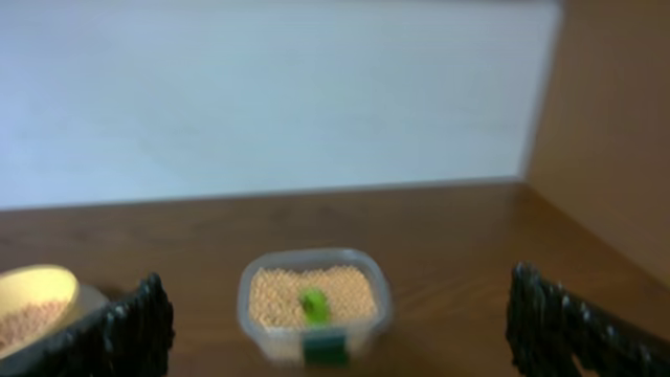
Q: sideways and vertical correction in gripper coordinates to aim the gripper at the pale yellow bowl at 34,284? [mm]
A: Left: 331 mm; down: 182 mm.
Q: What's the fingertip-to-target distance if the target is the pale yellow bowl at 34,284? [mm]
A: Roughly 437 mm.
